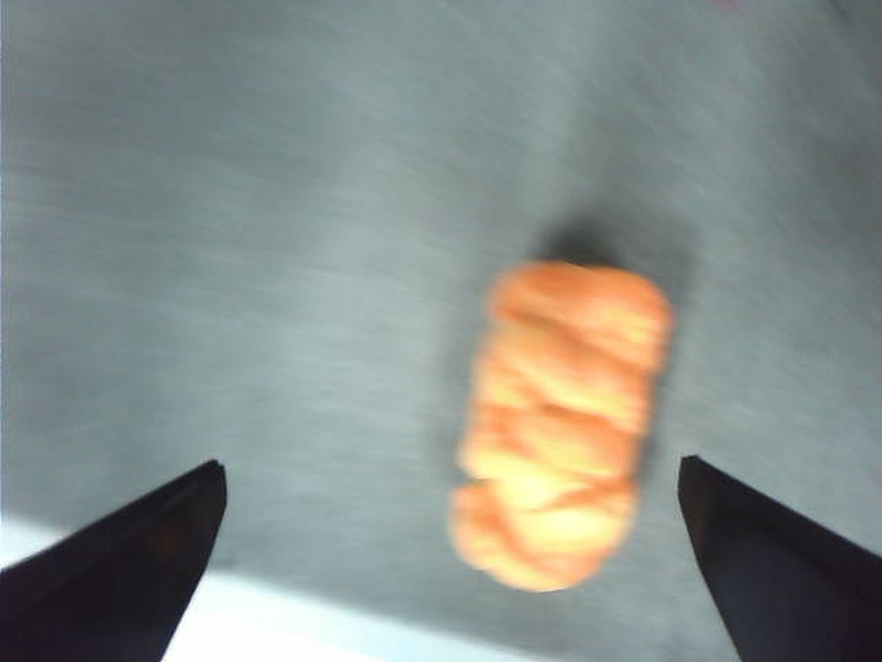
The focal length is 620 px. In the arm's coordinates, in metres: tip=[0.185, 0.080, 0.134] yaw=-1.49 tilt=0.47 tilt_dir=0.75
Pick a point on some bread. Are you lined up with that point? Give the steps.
Bread: pixel (564, 426)
Going straight down, the gripper lands at: (532, 416)
Offset right in the image ≈ 0.011 m
Offset up in the image ≈ -0.003 m
Image right, in the arm's axes = (cos(yaw), sin(yaw)) = (cos(-1.49), sin(-1.49)) = (0.081, -0.997)
Image up, in the arm's axes = (-sin(yaw), cos(yaw)) = (0.997, 0.081)
Move = offset right × image right + offset up × image up = 0.011 × (0.081, -0.997) + (-0.003) × (0.997, 0.081) = (-0.002, -0.011) m
Goal = tip + move = (0.185, 0.080) + (-0.002, -0.011) = (0.183, 0.069) m
Length of the move = √((-0.002)² + (-0.011)²) = 0.011 m
Lined up (within 0.02 m)? 0.011 < 0.02, so yes
